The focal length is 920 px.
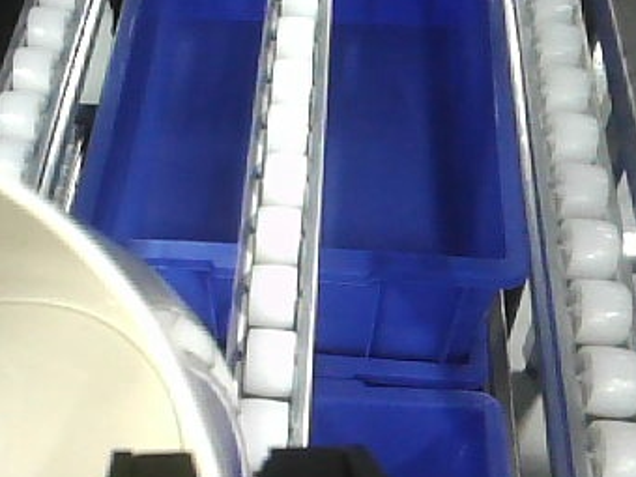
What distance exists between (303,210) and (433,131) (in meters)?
0.50

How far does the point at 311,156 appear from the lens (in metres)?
0.49

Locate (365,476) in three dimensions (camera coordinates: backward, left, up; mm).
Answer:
(-106, -5, -27)

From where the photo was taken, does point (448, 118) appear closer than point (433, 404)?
No

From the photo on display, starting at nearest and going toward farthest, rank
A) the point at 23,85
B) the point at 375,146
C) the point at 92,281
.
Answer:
the point at 92,281, the point at 23,85, the point at 375,146

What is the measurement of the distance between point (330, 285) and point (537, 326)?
28.5cm

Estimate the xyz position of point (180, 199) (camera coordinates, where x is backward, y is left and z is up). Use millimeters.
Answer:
(-880, 131, 38)

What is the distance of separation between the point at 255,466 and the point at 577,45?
12.24 inches

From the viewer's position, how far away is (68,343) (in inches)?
6.74

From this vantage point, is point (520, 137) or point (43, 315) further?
point (520, 137)

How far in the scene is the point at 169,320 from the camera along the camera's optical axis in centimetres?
12.0

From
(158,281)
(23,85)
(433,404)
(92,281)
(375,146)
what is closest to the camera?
(158,281)

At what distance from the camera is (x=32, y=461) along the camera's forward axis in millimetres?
173

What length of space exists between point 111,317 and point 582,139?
1.265 feet

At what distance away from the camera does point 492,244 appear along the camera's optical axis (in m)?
0.77

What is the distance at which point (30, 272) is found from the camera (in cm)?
15.7

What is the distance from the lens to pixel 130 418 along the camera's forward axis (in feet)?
0.56

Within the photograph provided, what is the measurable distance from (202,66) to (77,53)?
44.0 cm

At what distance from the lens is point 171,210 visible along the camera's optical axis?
0.87 meters

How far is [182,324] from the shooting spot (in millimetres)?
124

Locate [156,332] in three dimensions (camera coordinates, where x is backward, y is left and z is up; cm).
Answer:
(-11.3, 2.0, -1.2)

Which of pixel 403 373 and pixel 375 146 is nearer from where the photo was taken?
pixel 403 373

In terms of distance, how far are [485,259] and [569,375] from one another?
31.2 cm
